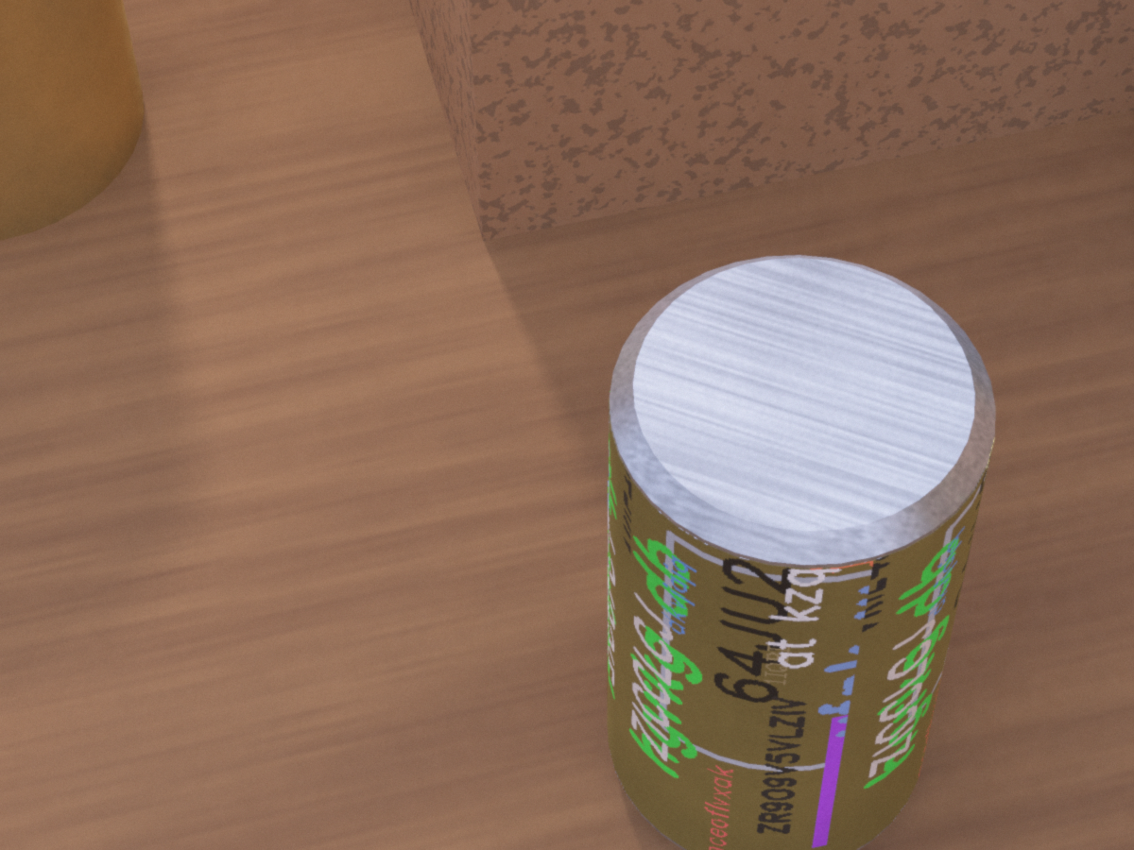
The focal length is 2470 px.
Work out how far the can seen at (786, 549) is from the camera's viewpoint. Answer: 403 mm
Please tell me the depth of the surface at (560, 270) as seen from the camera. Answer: 593 mm
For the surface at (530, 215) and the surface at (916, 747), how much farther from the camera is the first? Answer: 114 mm
